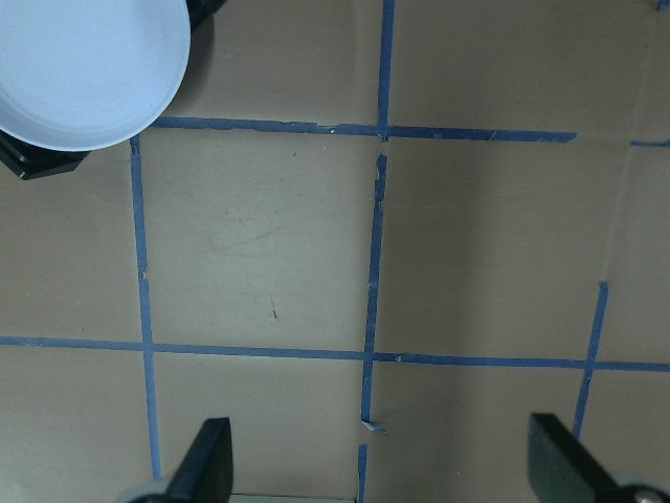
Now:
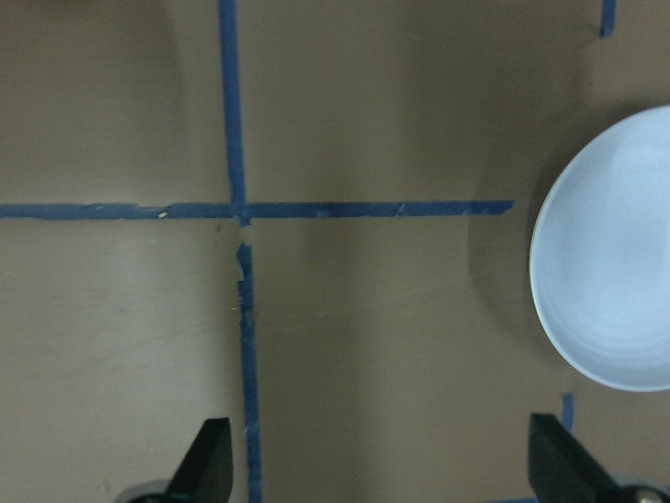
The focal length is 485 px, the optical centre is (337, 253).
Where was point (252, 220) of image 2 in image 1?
[390, 138]
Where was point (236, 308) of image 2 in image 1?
[373, 198]
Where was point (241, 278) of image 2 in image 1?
[378, 178]
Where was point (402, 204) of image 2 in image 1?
[494, 132]
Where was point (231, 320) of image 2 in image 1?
[369, 206]
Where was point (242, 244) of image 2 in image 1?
[381, 154]
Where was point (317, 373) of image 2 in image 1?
[423, 249]
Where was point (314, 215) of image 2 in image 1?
[432, 136]
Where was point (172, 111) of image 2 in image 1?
[344, 60]
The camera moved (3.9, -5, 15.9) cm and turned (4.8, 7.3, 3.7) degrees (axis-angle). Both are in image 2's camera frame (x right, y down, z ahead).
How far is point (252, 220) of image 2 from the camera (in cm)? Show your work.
In image 1: (390, 138)
Lens distortion: small
With the camera's turn undone = (390, 138) rotated by (-4.8, -7.3, -3.7) degrees = (322, 180)
Parallax in x = 322 - 252 = 70 px
Pixels from centre = 322 - 337 = -15 px
Depth = (focal length * move right - pixels from centre * move ahead) / parallax = (485 * 3.9 - (-15) * 15.9) / 70 = (1891.5 - (-238.5)) / 70 = 2130 / 70 = 30.4 cm
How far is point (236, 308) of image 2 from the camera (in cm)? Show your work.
In image 1: (373, 198)
Lens distortion: small
With the camera's turn undone = (373, 198) rotated by (-4.8, -7.3, -3.7) degrees = (309, 239)
Parallax in x = 309 - 236 = 73 px
Pixels from centre = 309 - 337 = -28 px
Depth = (focal length * move right - pixels from centre * move ahead) / parallax = (485 * 3.9 - (-28) * 15.9) / 73 = (1891.5 - (-445.2)) / 73 = 2336.7 / 73 = 32.0 cm
